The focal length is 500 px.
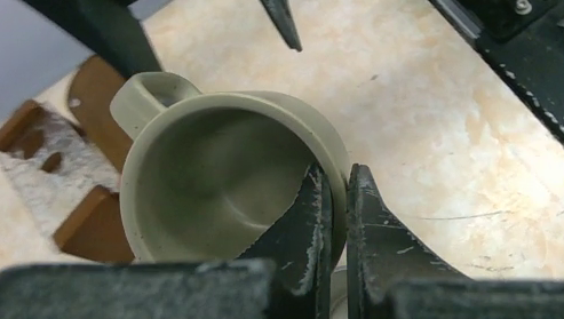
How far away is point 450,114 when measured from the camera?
15.61 inches

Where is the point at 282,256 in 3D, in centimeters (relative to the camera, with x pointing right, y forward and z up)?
(0.0, 8.5, -1.6)

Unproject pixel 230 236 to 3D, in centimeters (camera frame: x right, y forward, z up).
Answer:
(-1.7, 17.3, -2.6)

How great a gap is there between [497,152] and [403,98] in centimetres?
9.6

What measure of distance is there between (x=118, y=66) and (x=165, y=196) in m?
0.106

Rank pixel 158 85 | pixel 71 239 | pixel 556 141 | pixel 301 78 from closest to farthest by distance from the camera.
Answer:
pixel 158 85 < pixel 556 141 < pixel 71 239 < pixel 301 78

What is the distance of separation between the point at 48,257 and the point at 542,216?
47.5 centimetres

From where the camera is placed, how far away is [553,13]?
0.380 m

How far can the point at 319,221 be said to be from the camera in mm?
103

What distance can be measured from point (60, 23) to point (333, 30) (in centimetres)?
31.1

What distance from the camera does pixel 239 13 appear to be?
56.9 cm

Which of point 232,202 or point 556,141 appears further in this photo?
point 556,141

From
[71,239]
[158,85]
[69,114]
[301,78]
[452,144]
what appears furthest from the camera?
[69,114]

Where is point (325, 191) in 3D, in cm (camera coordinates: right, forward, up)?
(1.1, 12.3, -0.8)

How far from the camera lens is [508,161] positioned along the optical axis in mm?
360

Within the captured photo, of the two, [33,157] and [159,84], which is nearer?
[159,84]

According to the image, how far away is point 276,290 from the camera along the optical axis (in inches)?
1.52

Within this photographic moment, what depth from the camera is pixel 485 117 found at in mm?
381

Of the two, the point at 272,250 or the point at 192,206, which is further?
the point at 192,206

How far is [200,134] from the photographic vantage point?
0.158 metres

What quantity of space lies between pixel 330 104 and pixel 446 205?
0.147 m

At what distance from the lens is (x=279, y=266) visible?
80mm

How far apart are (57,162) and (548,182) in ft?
1.418
